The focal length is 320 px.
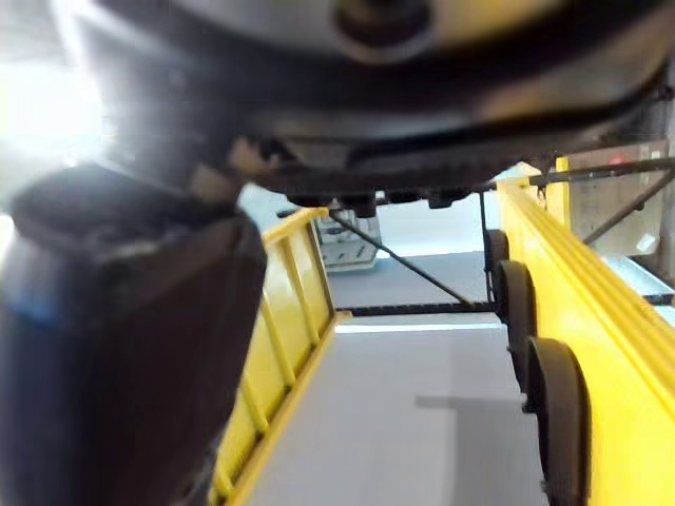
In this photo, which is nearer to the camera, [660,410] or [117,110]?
[117,110]

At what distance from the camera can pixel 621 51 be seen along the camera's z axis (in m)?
0.044

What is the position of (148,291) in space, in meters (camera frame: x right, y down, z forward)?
(-0.029, 0.005, 0.047)

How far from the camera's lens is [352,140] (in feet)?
0.183

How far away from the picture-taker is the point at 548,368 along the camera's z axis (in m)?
0.372

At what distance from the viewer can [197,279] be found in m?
0.055

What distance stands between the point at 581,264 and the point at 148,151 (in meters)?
0.455

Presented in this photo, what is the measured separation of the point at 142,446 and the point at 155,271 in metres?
0.030

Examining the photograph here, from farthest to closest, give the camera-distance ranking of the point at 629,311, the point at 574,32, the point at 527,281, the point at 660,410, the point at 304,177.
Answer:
the point at 527,281 → the point at 629,311 → the point at 660,410 → the point at 304,177 → the point at 574,32

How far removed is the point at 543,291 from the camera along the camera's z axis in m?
0.502

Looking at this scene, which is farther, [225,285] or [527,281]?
[527,281]

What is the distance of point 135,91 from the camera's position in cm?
5.1

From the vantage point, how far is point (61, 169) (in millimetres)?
48

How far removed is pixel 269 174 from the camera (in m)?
0.063

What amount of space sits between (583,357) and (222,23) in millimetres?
447

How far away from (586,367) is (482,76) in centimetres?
41.4

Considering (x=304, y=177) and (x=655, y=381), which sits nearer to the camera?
(x=304, y=177)

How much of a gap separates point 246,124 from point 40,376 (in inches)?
1.86

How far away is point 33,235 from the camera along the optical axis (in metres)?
0.042

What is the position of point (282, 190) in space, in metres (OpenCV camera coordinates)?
(-0.014, -0.015, 0.070)

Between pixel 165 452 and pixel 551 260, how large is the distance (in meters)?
0.503

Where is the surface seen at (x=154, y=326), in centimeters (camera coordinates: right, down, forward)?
(-2.9, 1.0, 4.9)

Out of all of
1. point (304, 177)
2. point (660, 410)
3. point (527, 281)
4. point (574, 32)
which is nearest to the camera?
point (574, 32)
